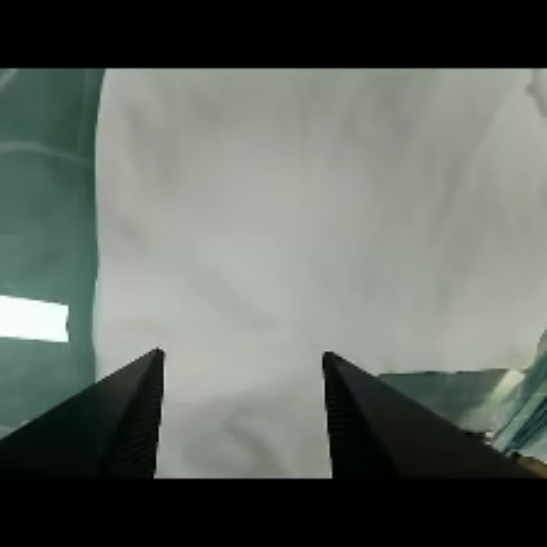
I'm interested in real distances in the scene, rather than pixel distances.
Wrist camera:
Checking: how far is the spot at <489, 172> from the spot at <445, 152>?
61 mm.
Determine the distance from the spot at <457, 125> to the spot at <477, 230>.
109 mm.
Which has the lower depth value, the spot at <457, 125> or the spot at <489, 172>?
The spot at <457, 125>.
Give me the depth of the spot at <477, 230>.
413 mm.
